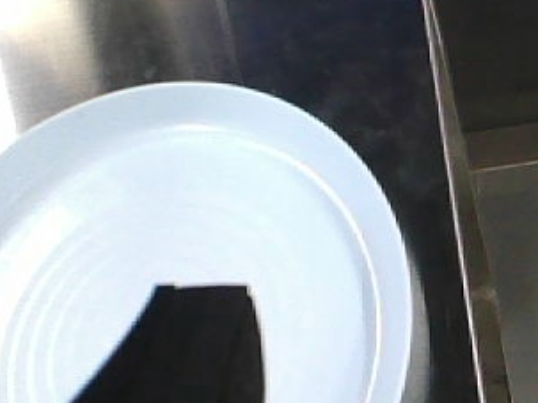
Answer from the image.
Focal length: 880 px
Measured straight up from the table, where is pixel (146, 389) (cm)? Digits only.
19.5
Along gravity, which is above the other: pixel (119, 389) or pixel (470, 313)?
pixel (119, 389)
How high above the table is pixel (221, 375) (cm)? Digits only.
19.1
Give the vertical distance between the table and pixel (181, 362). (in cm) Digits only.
19.2
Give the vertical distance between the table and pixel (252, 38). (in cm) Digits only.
0.0
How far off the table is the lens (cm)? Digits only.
28.3
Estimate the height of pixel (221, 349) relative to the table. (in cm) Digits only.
18.9
